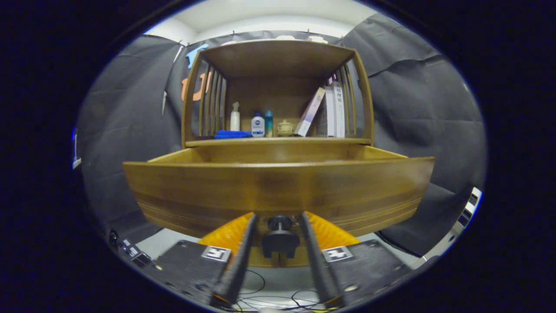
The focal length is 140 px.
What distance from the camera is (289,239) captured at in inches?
3.91

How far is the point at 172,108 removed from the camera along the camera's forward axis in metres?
0.817

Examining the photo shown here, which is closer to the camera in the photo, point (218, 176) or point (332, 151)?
point (218, 176)

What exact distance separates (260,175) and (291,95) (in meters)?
0.674

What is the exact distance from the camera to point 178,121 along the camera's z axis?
0.859 m

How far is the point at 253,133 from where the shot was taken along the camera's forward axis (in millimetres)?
637

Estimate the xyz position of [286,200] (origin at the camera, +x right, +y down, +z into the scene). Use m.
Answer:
(0.004, 0.050, 0.139)

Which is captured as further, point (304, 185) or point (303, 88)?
point (303, 88)

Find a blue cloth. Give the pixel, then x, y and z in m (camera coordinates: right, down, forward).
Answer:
(232,134), at (-0.203, -0.113, 0.545)

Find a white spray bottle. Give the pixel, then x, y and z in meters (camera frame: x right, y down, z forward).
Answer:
(235, 117), at (-0.228, -0.228, 0.629)

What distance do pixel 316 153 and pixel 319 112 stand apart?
0.349 m

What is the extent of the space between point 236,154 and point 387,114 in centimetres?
102.7

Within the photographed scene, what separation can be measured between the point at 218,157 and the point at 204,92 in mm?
334

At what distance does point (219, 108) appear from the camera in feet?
1.895

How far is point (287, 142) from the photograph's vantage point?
13.67 inches

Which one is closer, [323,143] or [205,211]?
[205,211]

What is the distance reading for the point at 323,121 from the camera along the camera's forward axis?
1.896 feet

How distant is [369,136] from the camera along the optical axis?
1.162 ft

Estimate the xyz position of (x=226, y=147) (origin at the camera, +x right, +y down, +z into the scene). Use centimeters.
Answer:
(-14.7, -3.5, 35.3)

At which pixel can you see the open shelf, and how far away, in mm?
(278,141), 345 mm
